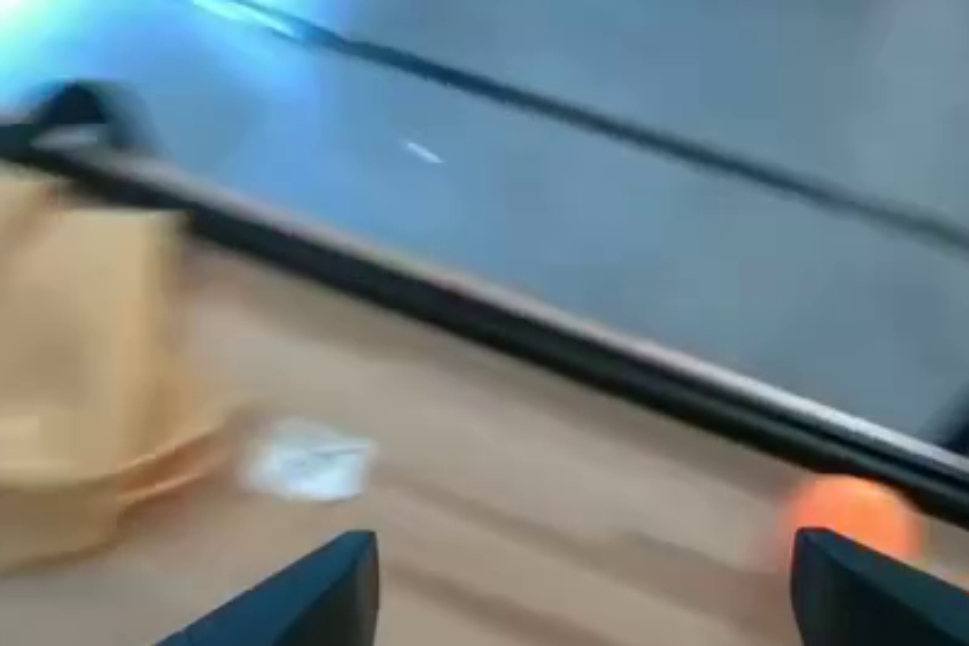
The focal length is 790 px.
### Would you mind estimating how wide the white tag is, in millimeters?
Around 41 millimeters across.

### Distance of the white tag from the lens, in millimeters?
Estimated at 392 millimeters.

### Length of the white tag, in millimeters?
61 millimeters, roughly.

